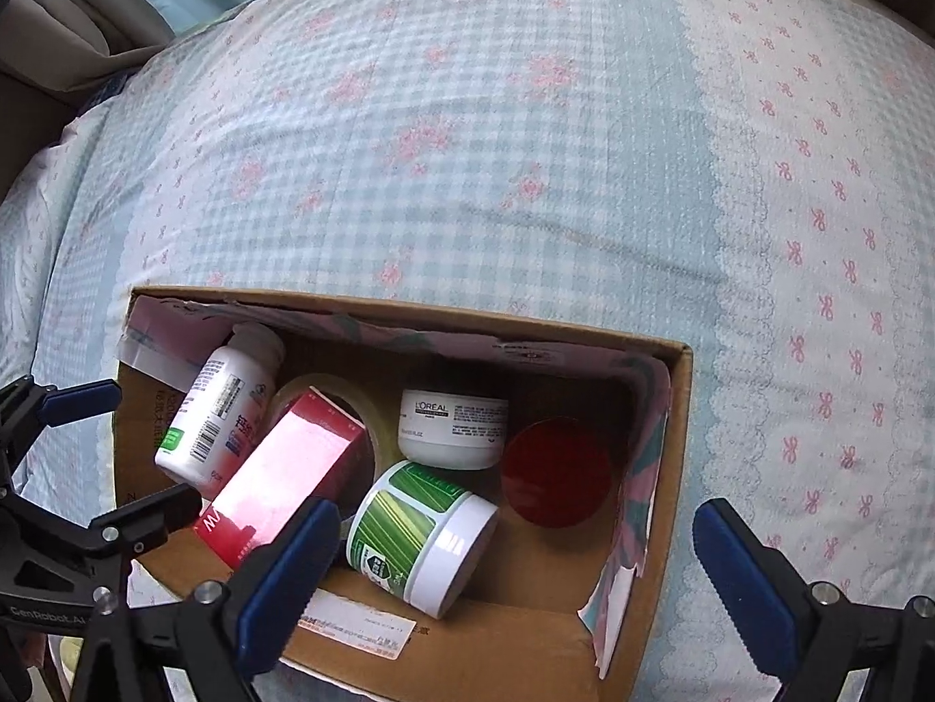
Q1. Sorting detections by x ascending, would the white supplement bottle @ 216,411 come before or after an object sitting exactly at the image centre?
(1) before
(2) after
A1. 1

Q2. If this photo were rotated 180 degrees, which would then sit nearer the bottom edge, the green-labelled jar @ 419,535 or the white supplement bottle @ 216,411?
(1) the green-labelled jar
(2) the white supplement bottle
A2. 2

